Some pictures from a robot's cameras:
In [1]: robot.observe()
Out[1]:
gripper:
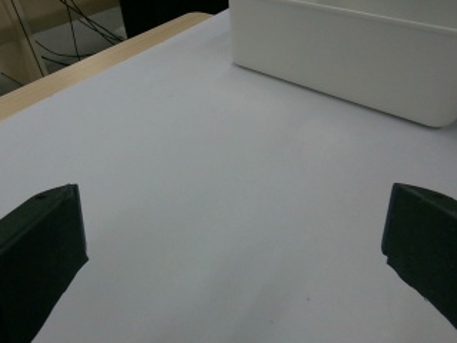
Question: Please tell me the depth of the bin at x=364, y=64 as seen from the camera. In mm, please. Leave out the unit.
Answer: 322

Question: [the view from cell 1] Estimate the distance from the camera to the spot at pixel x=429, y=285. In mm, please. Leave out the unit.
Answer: 85

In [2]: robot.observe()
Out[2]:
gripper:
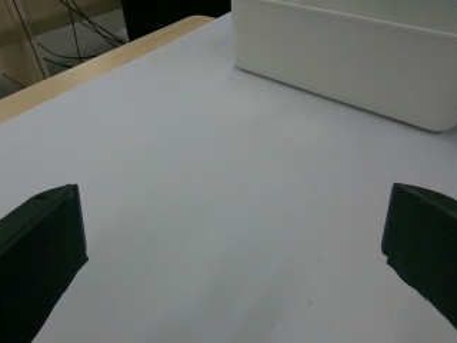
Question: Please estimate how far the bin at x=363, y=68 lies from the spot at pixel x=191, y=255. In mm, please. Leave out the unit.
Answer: 254

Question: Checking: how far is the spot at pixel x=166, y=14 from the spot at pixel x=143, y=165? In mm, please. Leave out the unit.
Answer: 1323

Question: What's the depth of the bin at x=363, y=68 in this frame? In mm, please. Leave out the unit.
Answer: 324

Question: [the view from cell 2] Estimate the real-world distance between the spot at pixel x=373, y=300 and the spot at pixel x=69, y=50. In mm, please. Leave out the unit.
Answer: 2262

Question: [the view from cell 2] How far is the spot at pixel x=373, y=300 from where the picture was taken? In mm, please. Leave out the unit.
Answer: 202

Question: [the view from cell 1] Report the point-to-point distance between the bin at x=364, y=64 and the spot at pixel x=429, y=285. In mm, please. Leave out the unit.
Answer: 287

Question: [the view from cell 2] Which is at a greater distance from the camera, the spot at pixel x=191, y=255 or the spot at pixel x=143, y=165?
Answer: spot at pixel x=143, y=165

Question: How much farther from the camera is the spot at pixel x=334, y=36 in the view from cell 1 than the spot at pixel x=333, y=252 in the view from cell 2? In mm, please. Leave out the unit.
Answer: 95

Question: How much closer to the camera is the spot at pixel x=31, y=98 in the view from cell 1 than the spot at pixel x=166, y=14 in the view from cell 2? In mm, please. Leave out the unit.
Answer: 989

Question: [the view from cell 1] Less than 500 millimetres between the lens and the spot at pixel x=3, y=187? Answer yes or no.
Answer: yes

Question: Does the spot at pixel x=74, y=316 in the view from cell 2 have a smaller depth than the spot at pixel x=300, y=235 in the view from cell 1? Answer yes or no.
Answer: yes

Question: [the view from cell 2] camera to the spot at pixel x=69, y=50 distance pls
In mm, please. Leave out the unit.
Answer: 1955

